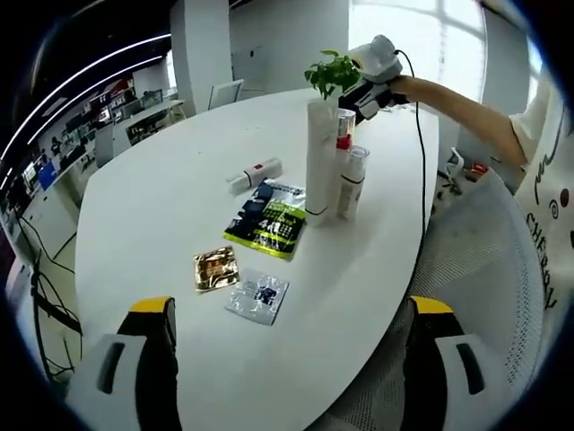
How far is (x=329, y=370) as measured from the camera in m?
0.152

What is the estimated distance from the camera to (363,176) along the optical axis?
24.5cm

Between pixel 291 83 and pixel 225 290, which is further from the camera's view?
pixel 291 83

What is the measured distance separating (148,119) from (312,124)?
3311mm

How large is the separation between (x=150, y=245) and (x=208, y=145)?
15.52 inches

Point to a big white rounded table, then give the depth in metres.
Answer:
(161, 180), 0.414 metres

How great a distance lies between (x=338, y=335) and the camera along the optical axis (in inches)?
7.13

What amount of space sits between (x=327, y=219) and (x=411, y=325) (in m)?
0.243

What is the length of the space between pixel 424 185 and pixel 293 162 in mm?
333

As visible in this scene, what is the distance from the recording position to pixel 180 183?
396 mm

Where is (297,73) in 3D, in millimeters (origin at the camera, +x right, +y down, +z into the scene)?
(89, -2094, 2244)

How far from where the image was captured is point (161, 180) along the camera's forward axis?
1.344 feet

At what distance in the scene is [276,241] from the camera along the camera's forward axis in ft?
0.909

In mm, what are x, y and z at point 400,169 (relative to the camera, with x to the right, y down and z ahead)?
(288, -120, 431)

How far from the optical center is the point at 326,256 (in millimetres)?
260

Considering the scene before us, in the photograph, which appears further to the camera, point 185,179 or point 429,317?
point 185,179

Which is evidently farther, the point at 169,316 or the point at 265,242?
the point at 265,242

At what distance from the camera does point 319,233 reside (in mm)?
290
